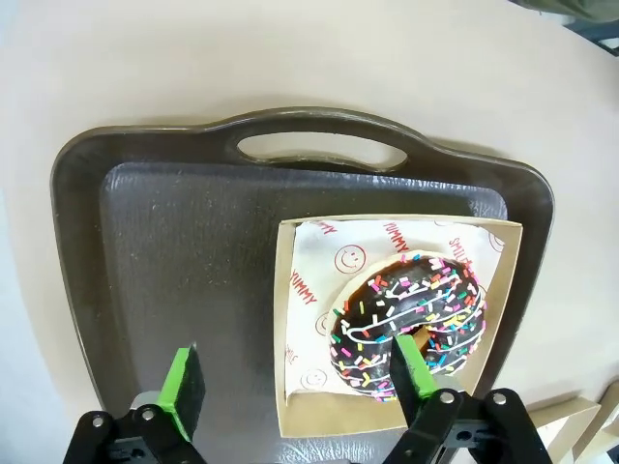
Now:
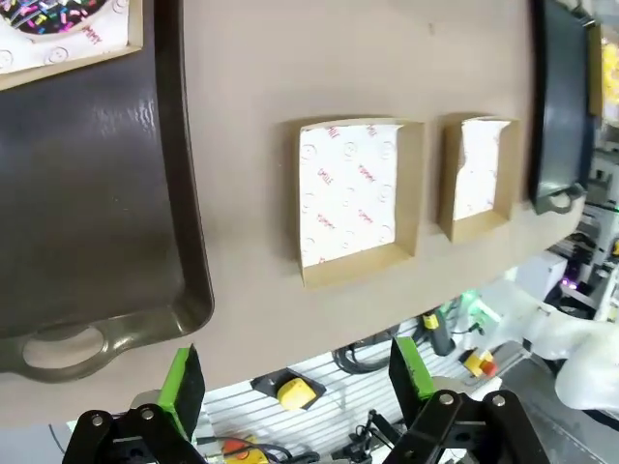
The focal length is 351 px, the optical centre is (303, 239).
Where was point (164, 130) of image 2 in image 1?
hidden
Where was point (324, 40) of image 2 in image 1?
[567, 348]
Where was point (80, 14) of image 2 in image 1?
hidden
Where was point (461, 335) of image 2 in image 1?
out of view
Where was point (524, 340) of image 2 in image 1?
out of view
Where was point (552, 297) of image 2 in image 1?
out of view
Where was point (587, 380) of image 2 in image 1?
out of view
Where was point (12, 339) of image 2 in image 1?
out of view
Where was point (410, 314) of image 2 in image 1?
out of view
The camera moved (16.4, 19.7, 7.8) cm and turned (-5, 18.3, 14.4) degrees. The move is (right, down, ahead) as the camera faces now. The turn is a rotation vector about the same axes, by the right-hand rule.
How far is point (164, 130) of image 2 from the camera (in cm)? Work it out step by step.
In image 1: hidden, so can't triangulate
Depth by eye ≈ 23.1 cm
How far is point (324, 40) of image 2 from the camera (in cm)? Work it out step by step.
In image 1: (567, 348)
Lens distortion: too large to triangulate
Depth by eye ≈ 26.9 cm
